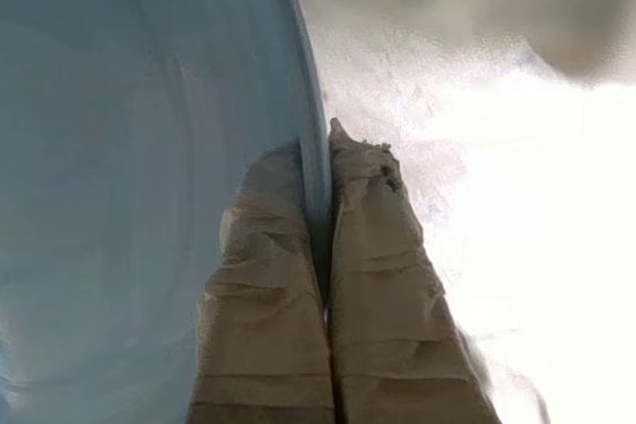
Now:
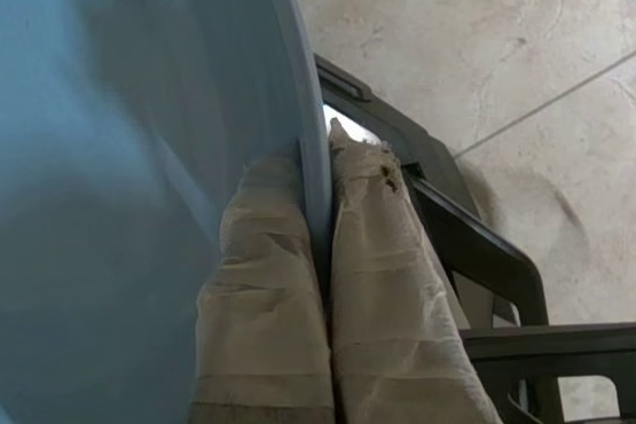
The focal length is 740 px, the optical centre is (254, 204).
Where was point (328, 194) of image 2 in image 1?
on the gripper
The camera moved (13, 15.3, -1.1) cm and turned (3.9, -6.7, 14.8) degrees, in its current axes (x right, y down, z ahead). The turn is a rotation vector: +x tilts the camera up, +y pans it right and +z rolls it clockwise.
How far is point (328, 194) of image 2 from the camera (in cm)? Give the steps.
Same point in image 1: it moves with the camera, so can't triangulate
Estimated depth ≈ 11.7 cm
